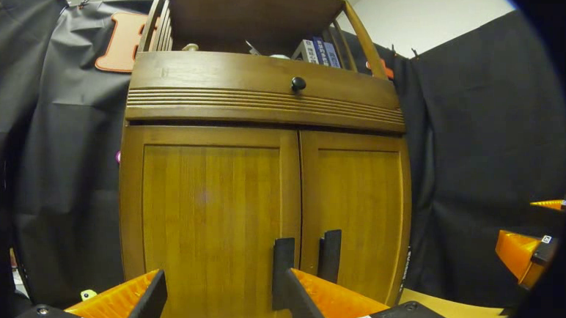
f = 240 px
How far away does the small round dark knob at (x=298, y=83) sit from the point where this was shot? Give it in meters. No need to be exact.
0.36 meters
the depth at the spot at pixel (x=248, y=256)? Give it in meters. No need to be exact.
0.30 meters
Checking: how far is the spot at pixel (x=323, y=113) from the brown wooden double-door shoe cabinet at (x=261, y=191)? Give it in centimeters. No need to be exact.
18 centimeters
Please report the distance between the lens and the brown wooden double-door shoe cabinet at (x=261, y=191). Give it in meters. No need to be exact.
0.33 meters
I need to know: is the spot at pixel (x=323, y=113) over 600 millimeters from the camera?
no
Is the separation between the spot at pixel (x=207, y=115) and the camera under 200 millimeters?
no
